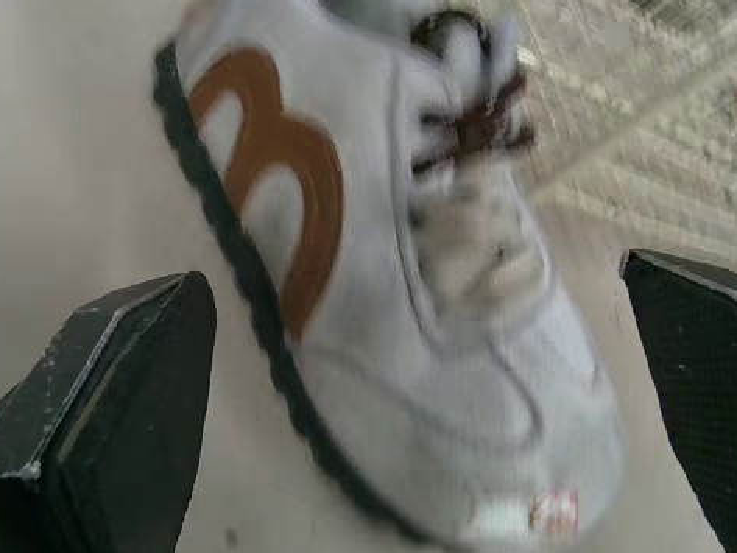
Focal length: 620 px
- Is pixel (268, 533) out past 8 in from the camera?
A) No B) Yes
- A
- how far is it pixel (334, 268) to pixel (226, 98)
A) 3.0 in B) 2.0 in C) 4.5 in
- B
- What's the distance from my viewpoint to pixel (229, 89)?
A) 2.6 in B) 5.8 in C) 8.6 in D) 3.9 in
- B
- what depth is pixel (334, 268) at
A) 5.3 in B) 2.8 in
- A
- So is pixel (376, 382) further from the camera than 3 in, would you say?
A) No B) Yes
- B
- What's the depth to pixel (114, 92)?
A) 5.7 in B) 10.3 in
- A
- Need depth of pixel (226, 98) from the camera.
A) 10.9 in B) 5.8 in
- B
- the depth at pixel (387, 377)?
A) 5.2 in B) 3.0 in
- A
